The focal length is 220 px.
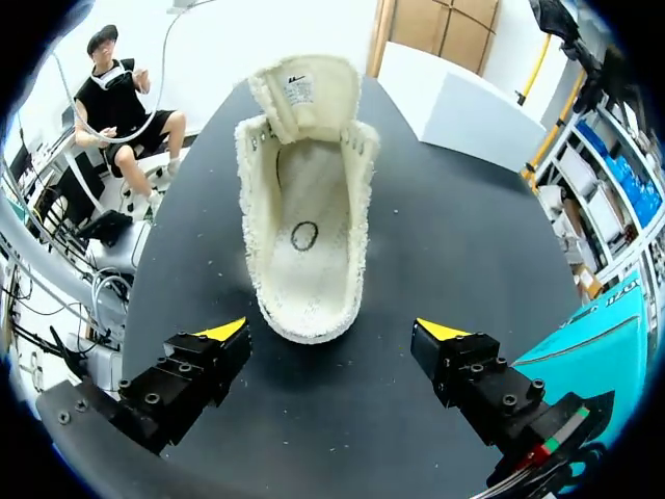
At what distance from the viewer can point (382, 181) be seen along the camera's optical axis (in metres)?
0.255

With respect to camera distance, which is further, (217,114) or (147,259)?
(217,114)

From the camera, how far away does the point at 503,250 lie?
225 mm

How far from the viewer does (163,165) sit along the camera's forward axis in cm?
128.1

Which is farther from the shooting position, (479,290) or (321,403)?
(479,290)

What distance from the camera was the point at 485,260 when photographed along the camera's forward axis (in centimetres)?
21.2

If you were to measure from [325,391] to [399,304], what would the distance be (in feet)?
0.307

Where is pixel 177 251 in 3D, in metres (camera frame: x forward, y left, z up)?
(0.177, 0.153, -0.005)

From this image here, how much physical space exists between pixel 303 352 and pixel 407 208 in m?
0.184

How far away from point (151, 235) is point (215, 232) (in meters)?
0.088

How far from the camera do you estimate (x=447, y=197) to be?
0.847 ft

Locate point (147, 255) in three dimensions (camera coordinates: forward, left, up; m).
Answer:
(0.169, 0.195, -0.009)

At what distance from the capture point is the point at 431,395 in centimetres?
13.5

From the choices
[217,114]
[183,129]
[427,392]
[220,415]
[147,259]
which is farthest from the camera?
[183,129]

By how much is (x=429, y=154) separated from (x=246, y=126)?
29.5 cm

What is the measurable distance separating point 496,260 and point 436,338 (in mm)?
209

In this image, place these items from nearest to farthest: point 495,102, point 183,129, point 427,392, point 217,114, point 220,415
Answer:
point 220,415
point 427,392
point 495,102
point 217,114
point 183,129

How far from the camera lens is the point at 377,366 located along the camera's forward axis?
147 millimetres

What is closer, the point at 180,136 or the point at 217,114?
the point at 217,114

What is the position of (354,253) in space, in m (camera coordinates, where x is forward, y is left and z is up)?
(0.136, -0.014, -0.004)

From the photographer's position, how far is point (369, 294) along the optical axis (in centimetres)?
17.8

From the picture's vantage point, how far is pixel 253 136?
127 millimetres

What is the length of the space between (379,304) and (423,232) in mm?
97
